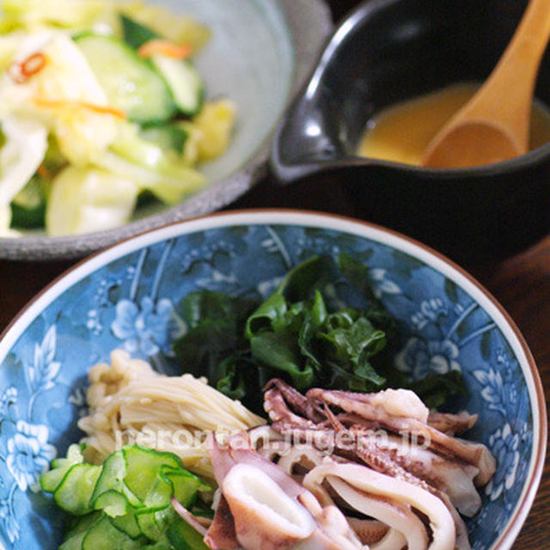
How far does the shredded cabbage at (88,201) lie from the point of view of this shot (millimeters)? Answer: ~393 millimeters
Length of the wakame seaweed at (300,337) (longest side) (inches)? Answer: ~2.9 inches
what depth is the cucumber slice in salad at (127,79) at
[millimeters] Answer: ~417 millimeters
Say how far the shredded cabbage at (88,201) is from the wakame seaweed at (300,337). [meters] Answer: ~0.105 meters
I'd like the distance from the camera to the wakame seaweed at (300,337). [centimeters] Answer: ~32.1 centimeters
